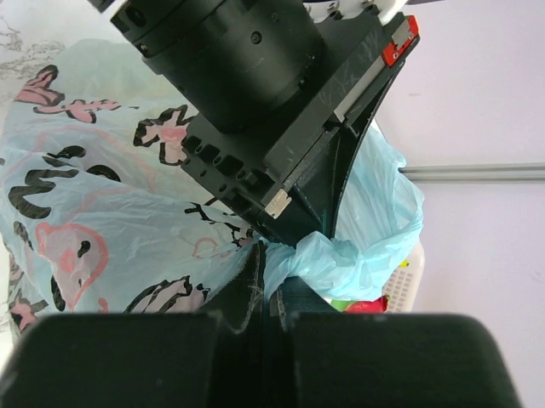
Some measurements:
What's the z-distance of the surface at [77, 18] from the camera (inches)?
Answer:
12.2 inches
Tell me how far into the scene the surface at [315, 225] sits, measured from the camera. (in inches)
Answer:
6.8 inches
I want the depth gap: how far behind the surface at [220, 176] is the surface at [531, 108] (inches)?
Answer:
16.1 inches
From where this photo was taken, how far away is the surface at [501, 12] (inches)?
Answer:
17.8 inches
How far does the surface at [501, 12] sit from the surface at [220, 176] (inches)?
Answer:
20.8 inches
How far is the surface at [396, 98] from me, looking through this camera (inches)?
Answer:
25.4 inches
